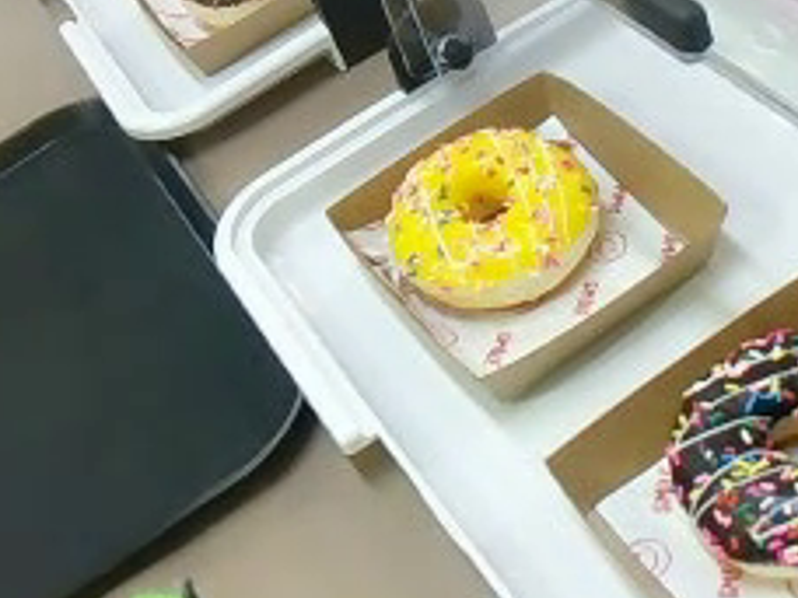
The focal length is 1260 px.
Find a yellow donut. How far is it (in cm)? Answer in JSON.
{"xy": [488, 229], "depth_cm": 54.5}
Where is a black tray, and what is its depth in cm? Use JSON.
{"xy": [29, 379], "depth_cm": 61.0}
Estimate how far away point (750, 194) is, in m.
0.556
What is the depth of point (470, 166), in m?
0.566
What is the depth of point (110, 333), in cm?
61.5
